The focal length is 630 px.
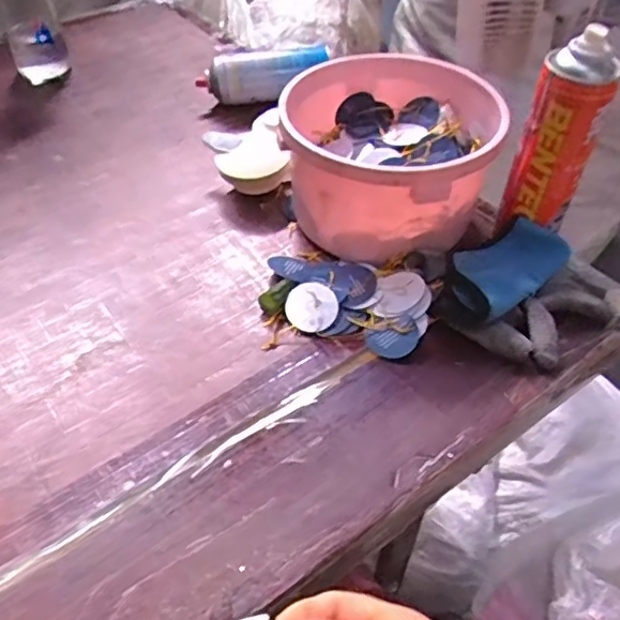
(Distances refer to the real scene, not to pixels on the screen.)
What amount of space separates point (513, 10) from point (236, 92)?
1.172ft

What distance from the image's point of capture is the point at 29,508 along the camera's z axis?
47.5 cm

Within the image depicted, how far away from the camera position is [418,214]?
58.6 centimetres

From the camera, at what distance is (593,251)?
1.418 m

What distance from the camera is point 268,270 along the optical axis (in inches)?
25.39

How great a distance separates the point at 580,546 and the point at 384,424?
20.5 cm

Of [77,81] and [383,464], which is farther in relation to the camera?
[77,81]

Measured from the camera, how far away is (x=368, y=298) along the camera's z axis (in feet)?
2.000

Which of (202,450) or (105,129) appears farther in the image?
(105,129)

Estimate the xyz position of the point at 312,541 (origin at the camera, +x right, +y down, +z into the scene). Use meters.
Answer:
(0.002, 0.170, 0.460)

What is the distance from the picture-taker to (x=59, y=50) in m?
0.910

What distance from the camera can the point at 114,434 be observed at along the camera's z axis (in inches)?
20.50

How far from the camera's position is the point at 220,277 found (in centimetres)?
64.7

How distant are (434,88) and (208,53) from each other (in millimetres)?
447

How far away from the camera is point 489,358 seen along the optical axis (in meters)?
0.576

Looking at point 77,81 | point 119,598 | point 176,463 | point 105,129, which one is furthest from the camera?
point 77,81

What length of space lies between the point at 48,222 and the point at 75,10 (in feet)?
3.550

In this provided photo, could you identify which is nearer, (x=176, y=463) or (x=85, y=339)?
(x=176, y=463)

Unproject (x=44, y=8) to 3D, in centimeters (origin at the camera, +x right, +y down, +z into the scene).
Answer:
(-36.9, -41.9, 87.5)

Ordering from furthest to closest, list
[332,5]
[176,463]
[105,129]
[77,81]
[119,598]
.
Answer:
1. [332,5]
2. [77,81]
3. [105,129]
4. [176,463]
5. [119,598]

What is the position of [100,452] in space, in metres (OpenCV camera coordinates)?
(-0.171, 0.116, 0.509)

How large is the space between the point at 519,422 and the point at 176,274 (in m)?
0.364

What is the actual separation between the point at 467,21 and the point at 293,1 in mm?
745
